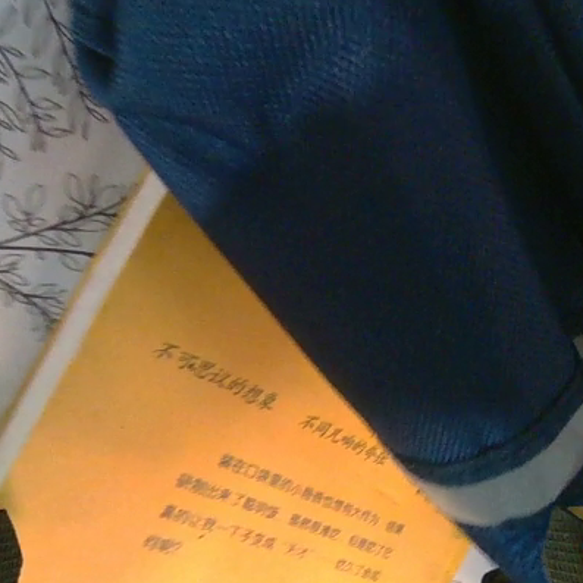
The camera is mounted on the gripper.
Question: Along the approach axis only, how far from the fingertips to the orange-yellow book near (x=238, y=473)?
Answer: approximately 3.1 cm

